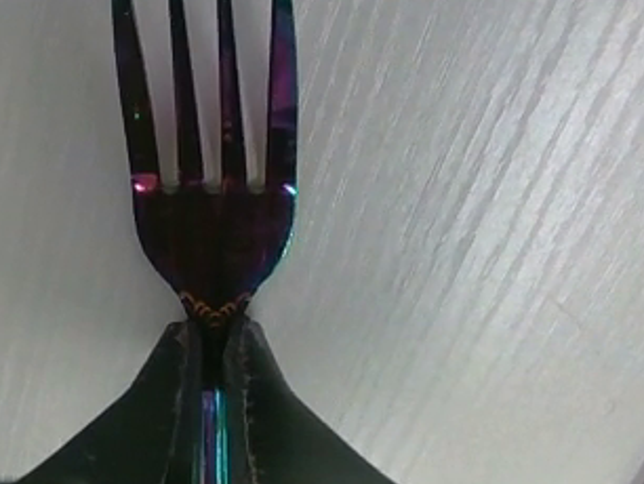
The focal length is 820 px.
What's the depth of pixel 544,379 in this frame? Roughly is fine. 0.16 m.
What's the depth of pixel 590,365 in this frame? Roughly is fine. 0.16 m.
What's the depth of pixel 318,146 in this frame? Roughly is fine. 0.13 m.
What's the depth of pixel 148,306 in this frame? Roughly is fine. 0.14 m.
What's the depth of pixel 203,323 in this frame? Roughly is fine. 0.13 m.
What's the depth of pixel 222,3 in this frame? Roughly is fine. 0.12 m.
